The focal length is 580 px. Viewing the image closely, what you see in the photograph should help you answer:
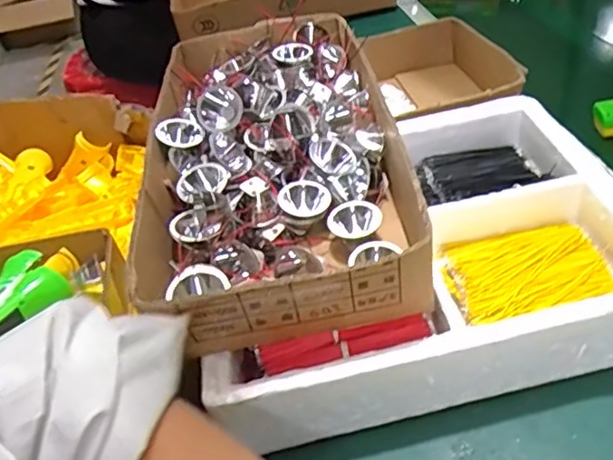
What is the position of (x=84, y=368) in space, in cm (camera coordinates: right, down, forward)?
(-10.6, 6.6, 29.7)

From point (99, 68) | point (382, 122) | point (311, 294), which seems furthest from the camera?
point (99, 68)

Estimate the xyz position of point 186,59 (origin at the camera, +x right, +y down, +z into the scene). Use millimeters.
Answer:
(-142, -203, 690)

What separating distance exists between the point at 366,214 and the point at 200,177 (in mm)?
151

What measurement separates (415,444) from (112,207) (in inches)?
21.08

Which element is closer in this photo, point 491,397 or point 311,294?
point 311,294

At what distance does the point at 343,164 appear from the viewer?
526mm

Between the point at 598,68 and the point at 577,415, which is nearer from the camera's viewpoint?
the point at 577,415

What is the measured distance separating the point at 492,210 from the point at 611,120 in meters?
0.27

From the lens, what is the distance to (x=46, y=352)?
298mm

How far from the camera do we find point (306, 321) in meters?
0.43

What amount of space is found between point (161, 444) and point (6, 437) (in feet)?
0.21

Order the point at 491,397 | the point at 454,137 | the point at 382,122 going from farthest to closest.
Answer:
the point at 454,137, the point at 382,122, the point at 491,397

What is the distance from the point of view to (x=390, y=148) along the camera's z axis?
20.33 inches

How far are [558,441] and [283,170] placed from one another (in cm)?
31.9

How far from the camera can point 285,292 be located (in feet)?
1.32

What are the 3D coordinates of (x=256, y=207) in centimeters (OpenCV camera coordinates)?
(-4.1, -1.9, 49.1)

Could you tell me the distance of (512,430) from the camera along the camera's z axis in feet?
1.46

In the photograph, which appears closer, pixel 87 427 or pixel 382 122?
pixel 87 427

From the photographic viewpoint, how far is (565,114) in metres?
1.30

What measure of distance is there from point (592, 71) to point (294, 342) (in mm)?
1113

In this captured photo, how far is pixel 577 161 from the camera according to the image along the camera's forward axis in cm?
54.5

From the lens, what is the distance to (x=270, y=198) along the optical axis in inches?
19.59
